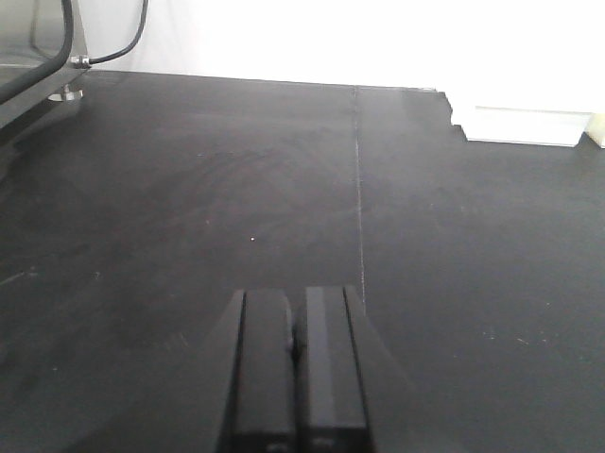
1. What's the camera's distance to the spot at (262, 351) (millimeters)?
roughly 88 mm
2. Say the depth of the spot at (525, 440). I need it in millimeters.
roughly 253 mm
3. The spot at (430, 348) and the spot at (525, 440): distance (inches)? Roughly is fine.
roughly 3 in
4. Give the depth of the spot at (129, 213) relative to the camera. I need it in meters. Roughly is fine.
roughly 0.43 m
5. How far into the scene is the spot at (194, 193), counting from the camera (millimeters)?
roughly 458 mm
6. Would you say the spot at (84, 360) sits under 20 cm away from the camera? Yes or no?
no
